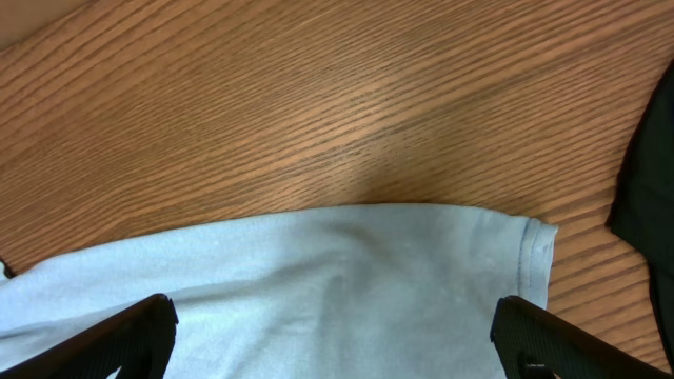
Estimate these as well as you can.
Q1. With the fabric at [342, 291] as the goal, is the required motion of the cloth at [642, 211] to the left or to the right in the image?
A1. Left.

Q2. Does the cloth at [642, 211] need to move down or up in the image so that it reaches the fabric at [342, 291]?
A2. Down.

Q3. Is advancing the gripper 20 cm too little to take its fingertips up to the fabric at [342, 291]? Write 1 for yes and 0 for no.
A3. 0

